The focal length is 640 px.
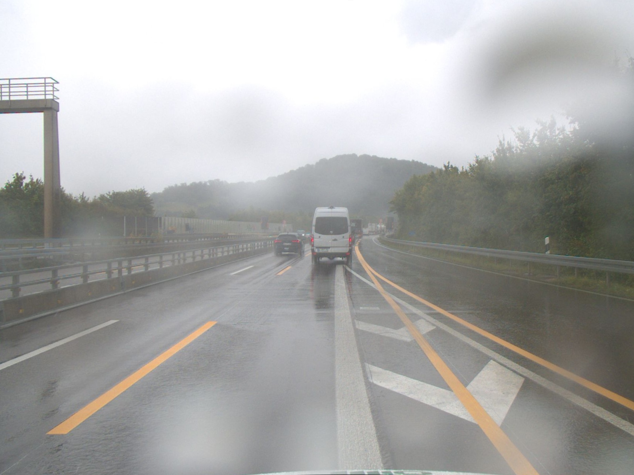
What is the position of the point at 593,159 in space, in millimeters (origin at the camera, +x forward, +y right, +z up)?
(25323, 11168, 3016)

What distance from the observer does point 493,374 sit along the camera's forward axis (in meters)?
6.91

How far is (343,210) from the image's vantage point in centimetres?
2994

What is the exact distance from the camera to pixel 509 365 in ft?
23.9

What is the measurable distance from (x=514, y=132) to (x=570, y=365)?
3011cm

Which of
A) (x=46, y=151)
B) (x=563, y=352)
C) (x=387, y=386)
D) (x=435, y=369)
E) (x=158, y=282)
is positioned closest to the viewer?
(x=387, y=386)

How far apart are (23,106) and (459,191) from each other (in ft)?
106

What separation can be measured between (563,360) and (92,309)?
389 inches

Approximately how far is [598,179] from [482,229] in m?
18.4

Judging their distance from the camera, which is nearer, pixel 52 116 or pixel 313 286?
pixel 313 286

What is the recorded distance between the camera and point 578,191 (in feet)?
89.6

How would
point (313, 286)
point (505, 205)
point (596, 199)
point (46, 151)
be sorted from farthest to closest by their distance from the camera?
point (505, 205) → point (46, 151) → point (313, 286) → point (596, 199)

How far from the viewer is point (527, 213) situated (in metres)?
33.5

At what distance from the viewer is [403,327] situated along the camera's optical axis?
10.1 meters

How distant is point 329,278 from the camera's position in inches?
1179

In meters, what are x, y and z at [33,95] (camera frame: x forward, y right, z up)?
(31.79, -13.77, 6.58)

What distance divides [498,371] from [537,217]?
26.3 m

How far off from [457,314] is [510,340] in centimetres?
279

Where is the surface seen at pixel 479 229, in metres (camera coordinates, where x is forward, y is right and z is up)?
(43.48, 11.16, 0.53)

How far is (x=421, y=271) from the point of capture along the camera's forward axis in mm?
51099

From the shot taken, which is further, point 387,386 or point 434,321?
point 434,321

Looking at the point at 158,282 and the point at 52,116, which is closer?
the point at 158,282

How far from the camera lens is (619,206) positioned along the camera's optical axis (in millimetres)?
23667
